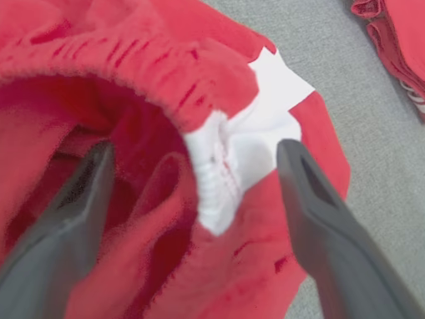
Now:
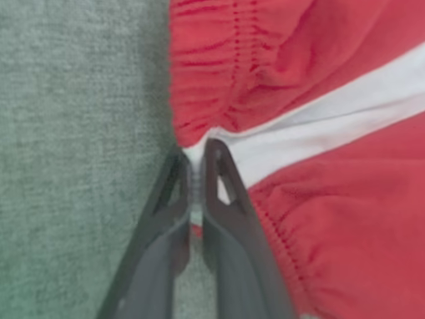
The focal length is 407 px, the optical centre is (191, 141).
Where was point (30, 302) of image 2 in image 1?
out of view
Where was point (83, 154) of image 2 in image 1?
out of view
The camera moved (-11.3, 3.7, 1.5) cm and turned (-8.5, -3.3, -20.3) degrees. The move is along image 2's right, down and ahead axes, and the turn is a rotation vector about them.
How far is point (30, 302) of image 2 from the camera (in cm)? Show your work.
In image 1: out of view, so can't triangulate
Depth: about 8.7 cm
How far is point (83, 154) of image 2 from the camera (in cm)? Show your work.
In image 1: out of view, so can't triangulate
Depth: about 9.2 cm
